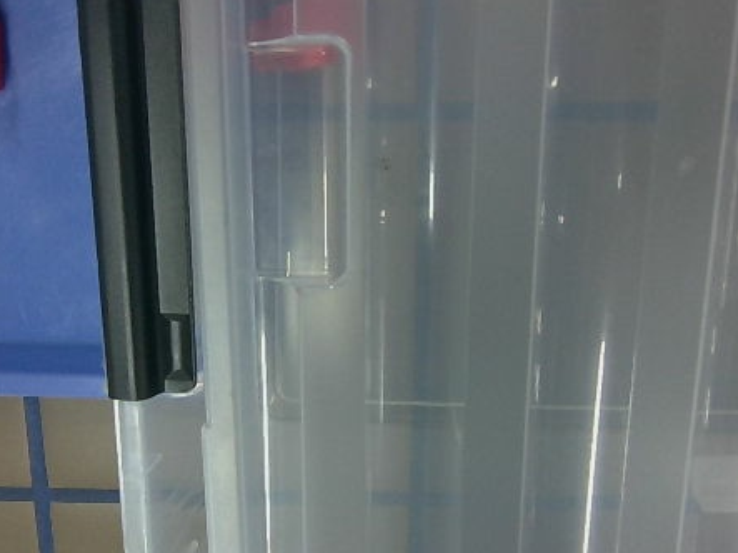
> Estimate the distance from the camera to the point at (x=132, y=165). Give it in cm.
26.8 cm
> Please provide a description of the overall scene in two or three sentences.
The photograph is a close view dominated by a translucent, ridged plastic surface that resembles a storage container or its lid. On the left are a black elongated piece and a flat blue surface, with a blurred red patch visible near the top. A tan surface marked with dark blue grid lines appears at the lower left and is faintly visible through the plastic.
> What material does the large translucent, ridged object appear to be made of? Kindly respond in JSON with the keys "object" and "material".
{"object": "large translucent, ridged object", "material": "plastic"}
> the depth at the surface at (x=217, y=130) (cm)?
26.5 cm
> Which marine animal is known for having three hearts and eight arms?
The octopus
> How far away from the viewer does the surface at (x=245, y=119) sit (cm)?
27.0 cm
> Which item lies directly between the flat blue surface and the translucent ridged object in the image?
The black elongated piece
